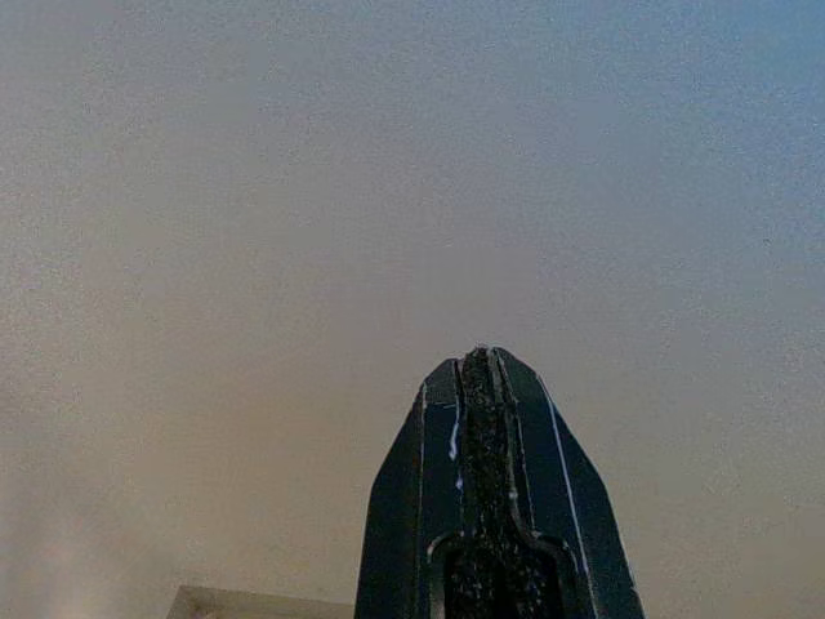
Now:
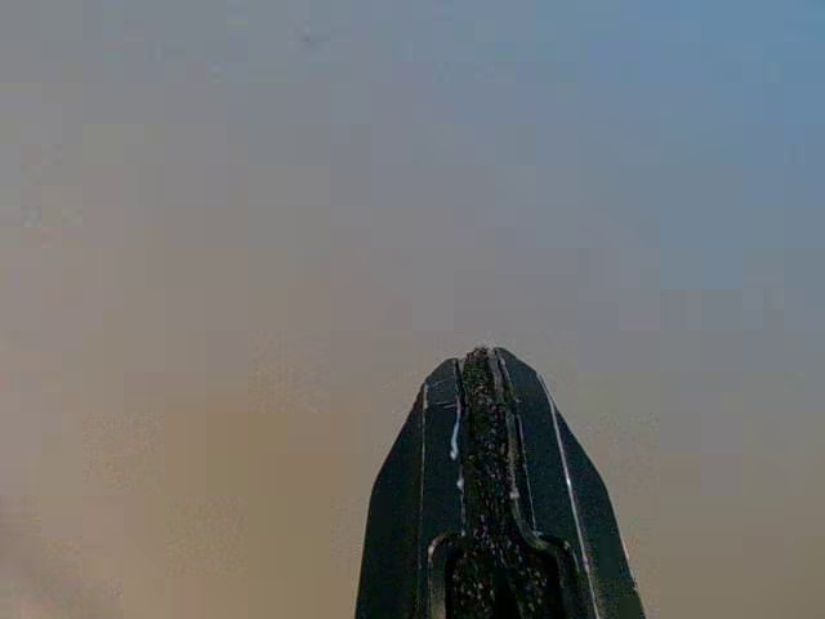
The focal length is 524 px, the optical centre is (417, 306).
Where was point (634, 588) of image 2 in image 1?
on the gripper
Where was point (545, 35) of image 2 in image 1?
out of view
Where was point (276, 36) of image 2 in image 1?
out of view
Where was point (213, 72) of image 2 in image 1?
out of view
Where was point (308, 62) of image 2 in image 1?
out of view
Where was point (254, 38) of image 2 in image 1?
out of view
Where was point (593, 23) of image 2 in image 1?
out of view
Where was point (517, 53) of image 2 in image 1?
out of view
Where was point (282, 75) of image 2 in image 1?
out of view
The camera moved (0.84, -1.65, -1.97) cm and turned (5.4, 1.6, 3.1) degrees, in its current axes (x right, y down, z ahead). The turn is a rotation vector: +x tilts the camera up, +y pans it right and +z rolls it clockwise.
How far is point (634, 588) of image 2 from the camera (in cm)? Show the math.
In image 1: it moves with the camera, so can't triangulate
Depth ≈ 6.2 cm
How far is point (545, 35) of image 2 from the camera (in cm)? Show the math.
In image 1: out of view, so can't triangulate
Depth ≈ 20.1 cm
